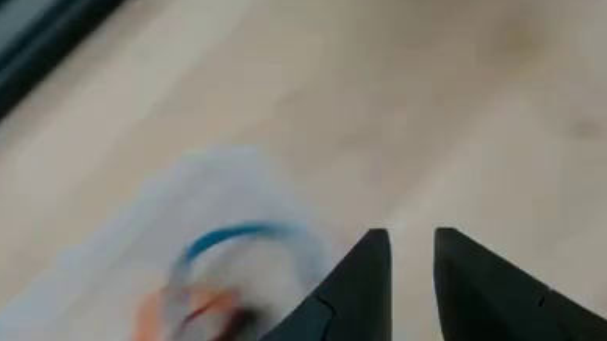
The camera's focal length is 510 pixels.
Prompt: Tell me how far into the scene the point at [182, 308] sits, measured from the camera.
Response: 26.5cm

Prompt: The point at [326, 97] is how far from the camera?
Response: 27.6cm

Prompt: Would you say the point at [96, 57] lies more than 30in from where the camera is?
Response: no

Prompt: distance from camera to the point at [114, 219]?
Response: 28.7cm

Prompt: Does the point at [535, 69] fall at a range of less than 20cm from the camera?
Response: no

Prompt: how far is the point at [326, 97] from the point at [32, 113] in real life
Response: 17.8cm

